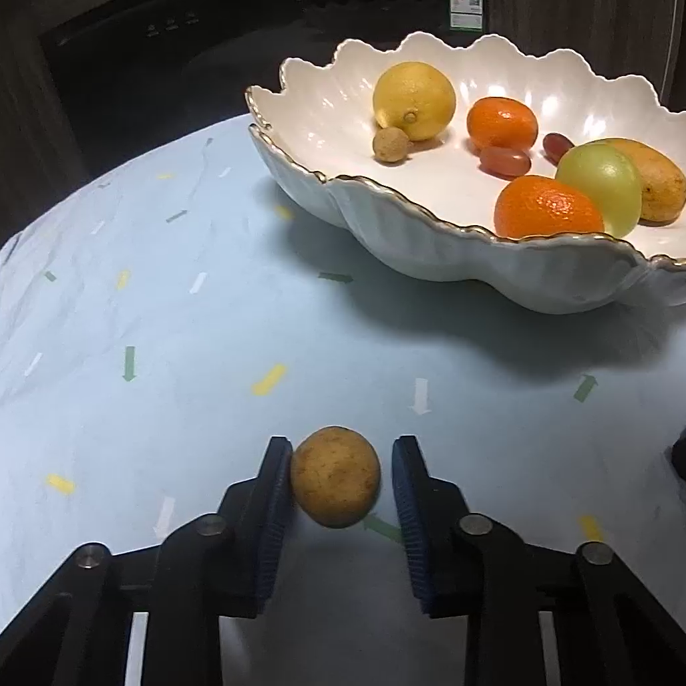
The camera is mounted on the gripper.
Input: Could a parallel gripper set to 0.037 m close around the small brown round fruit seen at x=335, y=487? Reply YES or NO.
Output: YES.
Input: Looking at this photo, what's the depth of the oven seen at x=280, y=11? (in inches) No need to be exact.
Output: I'd say 14 in.
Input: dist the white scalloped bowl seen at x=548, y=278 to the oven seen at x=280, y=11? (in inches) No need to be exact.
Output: My estimate is 19 in.
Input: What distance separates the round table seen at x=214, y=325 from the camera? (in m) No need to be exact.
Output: I'd estimate 0.17 m.
